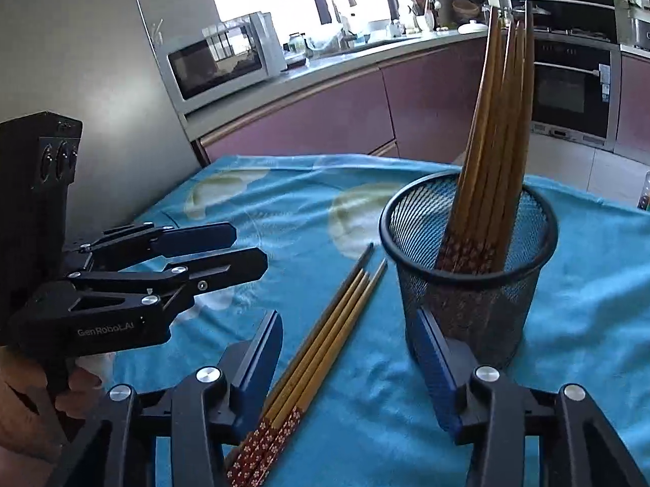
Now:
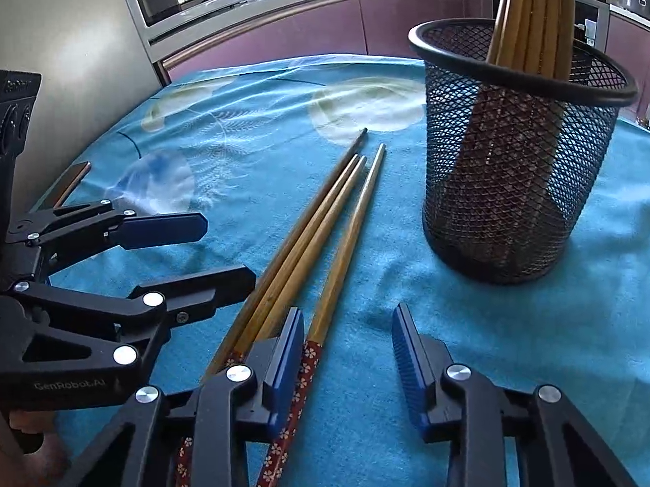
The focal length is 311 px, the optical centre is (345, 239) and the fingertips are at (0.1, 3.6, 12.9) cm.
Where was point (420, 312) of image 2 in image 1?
[394, 401]
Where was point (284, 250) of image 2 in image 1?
[303, 348]
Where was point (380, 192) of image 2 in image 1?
[377, 303]
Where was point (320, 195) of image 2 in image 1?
[332, 305]
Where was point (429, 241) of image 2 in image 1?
[407, 345]
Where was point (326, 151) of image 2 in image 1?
[339, 263]
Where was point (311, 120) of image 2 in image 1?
[329, 230]
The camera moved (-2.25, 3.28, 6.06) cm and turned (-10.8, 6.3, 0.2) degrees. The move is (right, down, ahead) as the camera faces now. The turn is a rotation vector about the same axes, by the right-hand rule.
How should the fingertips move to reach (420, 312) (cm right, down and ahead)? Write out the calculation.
In image 1: (394, 401)
Lens distortion: significant, but it mostly cancels in the depth
Without the rotation = (394, 401) rotated by (10.8, -6.3, -0.2) degrees = (357, 331)
Disparity in x = 357 - 420 = -63 px
Pixels from centre = 357 - 345 = 12 px
Depth = (focal length * move right - pixels from centre * move ahead) / disparity = (311 * (-2.25) - 12 * 6.06) / (-63) = (-699.75 - 72.72) / (-63) = -772.47 / (-63) = 12.3 cm
Right of the camera ≈ 3.1 cm
Down from the camera ≈ 3.0 cm
From the fingertips = (right, down, depth) - fingertips = (3.1, 3.0, 12.3) - (0.1, 3.6, 12.9) = (3.0, -0.6, -0.6) cm
Is that point where the fingertips would close? maybe
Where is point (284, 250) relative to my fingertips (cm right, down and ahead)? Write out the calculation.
In image 1: (303, 348)
Lens distortion: too large to triangulate
Depth by eye ≈ 16.0 cm
Right of the camera = (x - centre x) * depth / focal length = (284 - 345) * 16.0 / 311 = -3.1 cm
Down from the camera = (y - centre y) * depth / focal length = (250 - 239) * 16.0 / 311 = 0.6 cm
From the fingertips = (right, down, depth) - fingertips = (-3.1, 0.6, 16.0) - (0.1, 3.6, 12.9) = (-3.2, -3.0, 3.1) cm
Is that point where the fingertips would close? no
